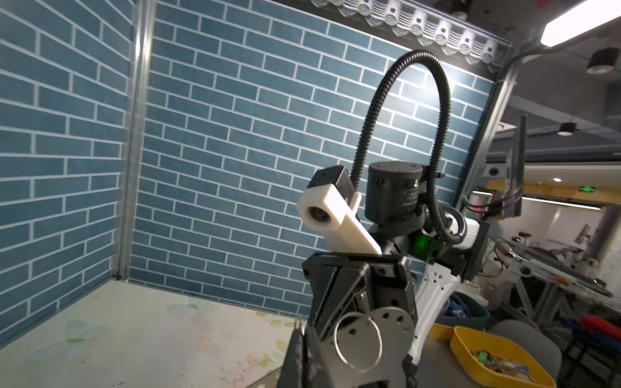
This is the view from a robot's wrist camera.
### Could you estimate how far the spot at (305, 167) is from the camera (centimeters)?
approximately 68.3 cm

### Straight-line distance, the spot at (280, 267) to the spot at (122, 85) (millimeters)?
approximately 660 mm

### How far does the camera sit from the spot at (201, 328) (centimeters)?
approximately 57.7 cm

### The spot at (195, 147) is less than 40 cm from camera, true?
no

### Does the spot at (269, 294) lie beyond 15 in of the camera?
yes

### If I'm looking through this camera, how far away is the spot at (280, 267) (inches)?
approximately 29.5 in

